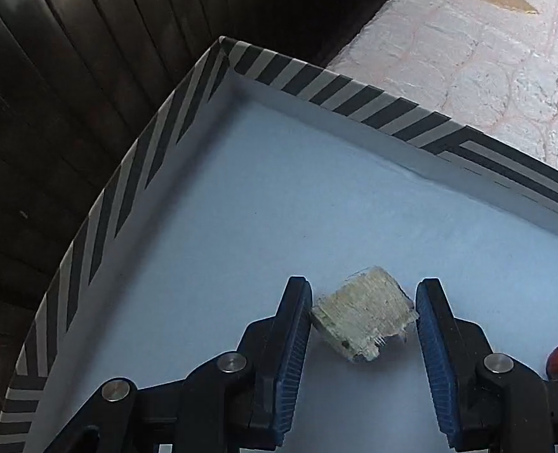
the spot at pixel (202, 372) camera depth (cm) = 8.0
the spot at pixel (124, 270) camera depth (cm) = 14.6
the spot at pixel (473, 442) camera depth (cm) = 6.2
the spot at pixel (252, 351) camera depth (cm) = 8.9
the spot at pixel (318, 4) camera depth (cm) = 35.3
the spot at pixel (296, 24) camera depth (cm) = 34.3
